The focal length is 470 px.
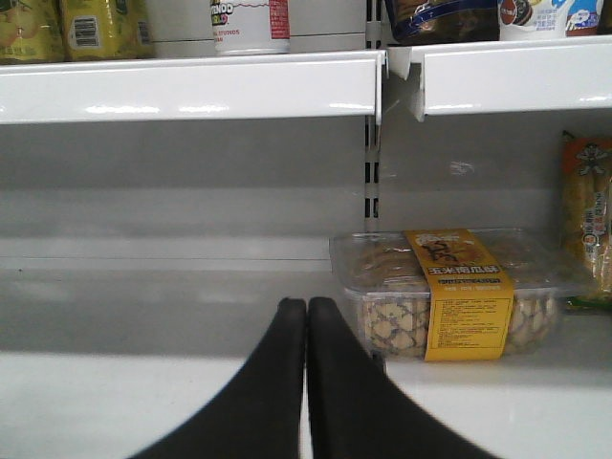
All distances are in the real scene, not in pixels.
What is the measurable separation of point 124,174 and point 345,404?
25.83 inches

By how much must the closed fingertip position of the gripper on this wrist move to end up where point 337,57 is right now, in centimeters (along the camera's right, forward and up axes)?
(1.6, 12.7, 11.1)

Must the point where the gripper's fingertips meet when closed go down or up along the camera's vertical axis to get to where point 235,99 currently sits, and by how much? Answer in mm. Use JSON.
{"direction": "up", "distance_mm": 91}

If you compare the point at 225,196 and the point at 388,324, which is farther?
the point at 225,196

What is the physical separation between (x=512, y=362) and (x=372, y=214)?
0.830 ft

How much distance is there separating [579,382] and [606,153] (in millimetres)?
259

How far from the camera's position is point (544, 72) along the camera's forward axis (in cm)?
21.3

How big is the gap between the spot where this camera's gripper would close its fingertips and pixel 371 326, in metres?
0.361

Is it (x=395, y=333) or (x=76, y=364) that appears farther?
(x=76, y=364)

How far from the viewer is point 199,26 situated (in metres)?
0.586

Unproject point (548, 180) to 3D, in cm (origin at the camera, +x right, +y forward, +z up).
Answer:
(30.2, 59.4, 4.2)

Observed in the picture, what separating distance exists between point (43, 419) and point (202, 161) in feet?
1.151

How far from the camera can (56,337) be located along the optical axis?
0.555 metres

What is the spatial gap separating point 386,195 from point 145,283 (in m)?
0.360

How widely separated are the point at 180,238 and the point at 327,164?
0.243m

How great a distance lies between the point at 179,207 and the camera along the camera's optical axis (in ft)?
2.212

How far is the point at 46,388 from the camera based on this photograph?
1.532ft

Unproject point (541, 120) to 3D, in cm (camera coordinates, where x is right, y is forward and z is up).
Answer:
(28.3, 57.3, 11.1)

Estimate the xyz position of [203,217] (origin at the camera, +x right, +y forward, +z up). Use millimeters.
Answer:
(-146, 674, -6)

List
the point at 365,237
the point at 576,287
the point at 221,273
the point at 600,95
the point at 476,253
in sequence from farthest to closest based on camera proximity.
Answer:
the point at 221,273, the point at 365,237, the point at 476,253, the point at 576,287, the point at 600,95

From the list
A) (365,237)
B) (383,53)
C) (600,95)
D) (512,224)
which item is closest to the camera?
(600,95)

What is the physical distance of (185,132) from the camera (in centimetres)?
63.7

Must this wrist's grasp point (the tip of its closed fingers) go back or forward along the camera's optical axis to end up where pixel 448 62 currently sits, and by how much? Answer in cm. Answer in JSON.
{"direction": "forward", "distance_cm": 9.7}

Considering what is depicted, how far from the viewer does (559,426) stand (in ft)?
1.270

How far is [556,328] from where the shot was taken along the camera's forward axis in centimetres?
46.1

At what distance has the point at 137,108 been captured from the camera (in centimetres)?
25.9

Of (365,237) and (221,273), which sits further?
(221,273)
